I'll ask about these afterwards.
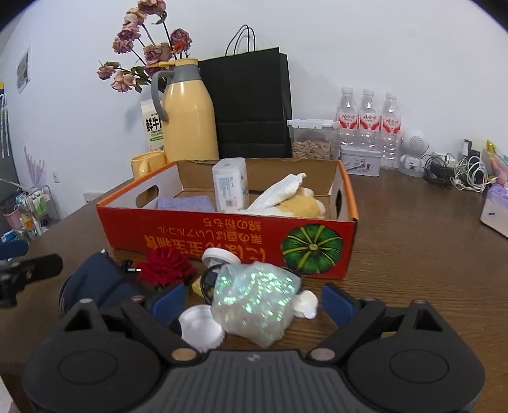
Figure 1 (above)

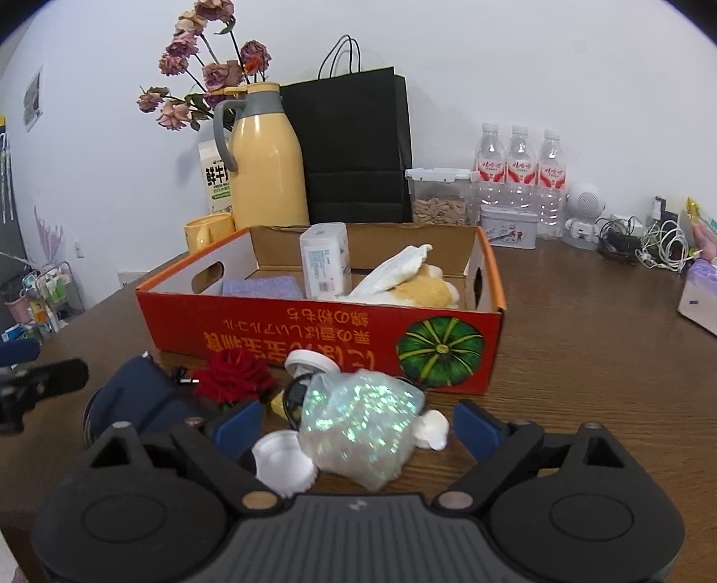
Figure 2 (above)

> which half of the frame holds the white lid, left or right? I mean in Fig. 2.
Right.
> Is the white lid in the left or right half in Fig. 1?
Right.
